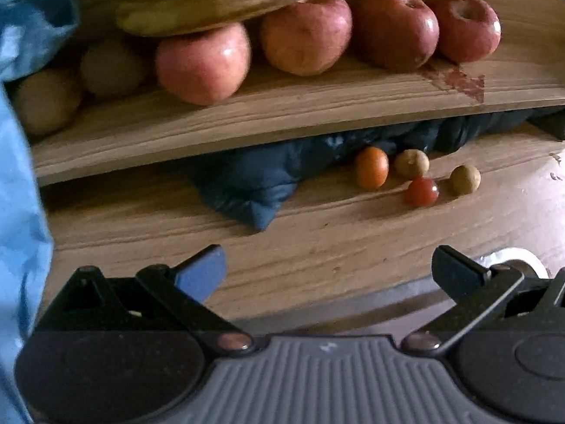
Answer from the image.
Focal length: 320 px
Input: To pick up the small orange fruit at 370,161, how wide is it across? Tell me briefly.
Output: 26 mm
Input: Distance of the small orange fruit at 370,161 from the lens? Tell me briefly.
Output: It's about 247 mm away.
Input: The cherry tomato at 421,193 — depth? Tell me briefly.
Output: Roughly 249 mm.
